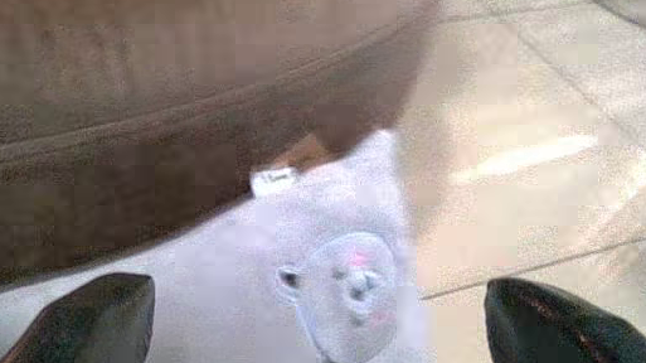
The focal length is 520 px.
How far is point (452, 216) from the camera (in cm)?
69.6
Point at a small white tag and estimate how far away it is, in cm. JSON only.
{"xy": [266, 182], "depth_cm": 29.5}
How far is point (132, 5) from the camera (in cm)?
23.1
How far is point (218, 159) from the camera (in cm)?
29.1
